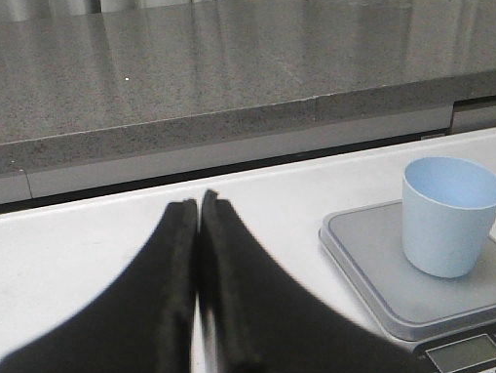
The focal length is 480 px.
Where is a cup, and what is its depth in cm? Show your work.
Position in the image: (453, 196)
Endpoints: (454, 157), (454, 276)
Size in pixels = 276 - 157 = 119 px
Real size ≈ 10.0 cm
Depth = focal length * real size / size in pixels = 480 * 10.0 / 119 = 40.3 cm
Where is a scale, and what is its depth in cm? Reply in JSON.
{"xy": [453, 320], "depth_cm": 37.9}
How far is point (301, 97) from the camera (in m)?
0.618
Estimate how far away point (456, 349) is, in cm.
37.2
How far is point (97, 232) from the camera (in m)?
0.550
